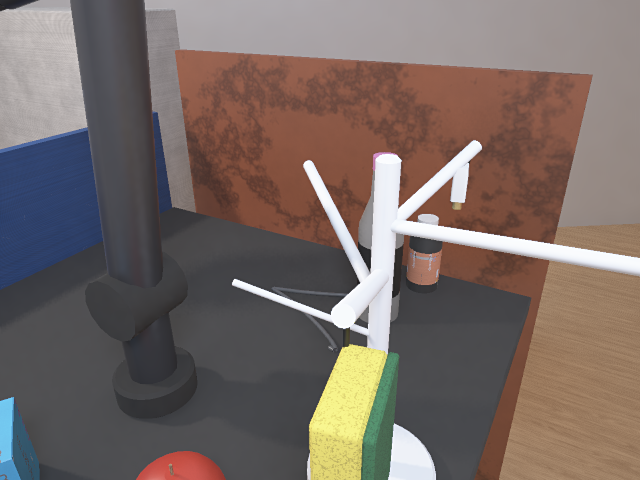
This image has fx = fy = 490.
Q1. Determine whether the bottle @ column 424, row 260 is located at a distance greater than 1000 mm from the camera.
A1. no

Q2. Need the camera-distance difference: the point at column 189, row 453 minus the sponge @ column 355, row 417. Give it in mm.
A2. 188

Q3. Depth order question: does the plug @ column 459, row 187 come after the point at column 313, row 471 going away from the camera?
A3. yes

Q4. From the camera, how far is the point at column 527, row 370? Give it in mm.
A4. 1950

